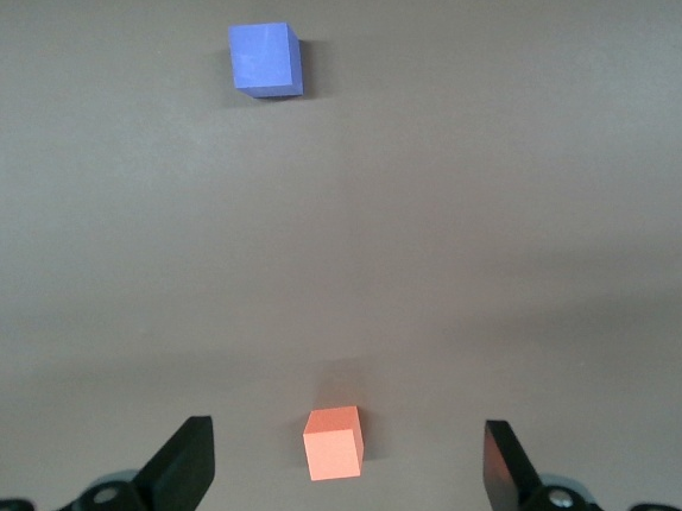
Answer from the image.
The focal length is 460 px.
(1) Jaw opening for the orange block seen at (x=334, y=443)? Reply in plain English.
Solution: Best guess: 67 mm.
(2) Which is at a greater distance from the camera, the orange block seen at (x=334, y=443) or the blue block seen at (x=265, y=51)? Reply in plain English.
Solution: That would be the orange block.
